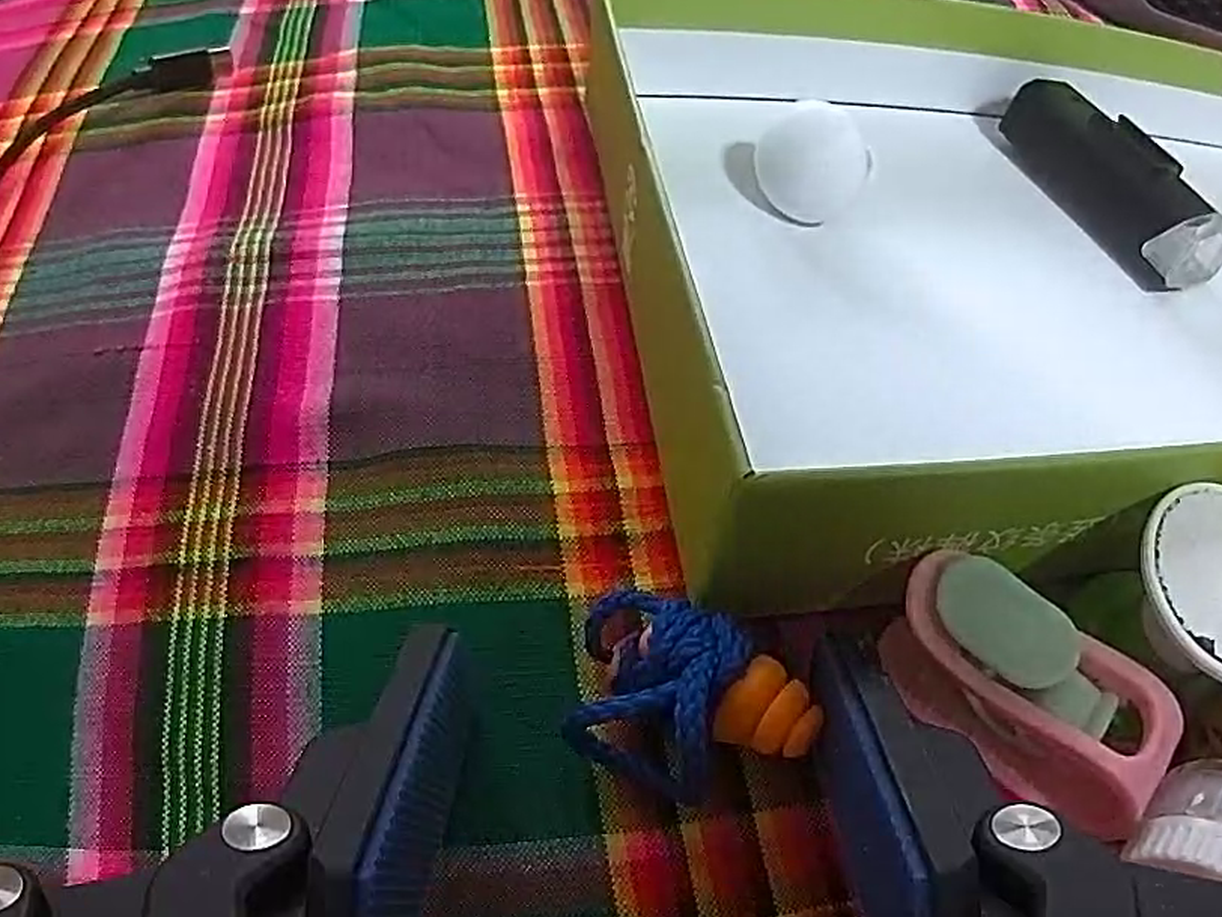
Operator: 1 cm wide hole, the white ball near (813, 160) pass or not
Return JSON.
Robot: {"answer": false}
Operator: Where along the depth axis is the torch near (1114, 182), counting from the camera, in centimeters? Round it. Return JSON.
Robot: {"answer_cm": 20}
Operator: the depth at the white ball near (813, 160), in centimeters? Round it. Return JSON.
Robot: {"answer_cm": 18}
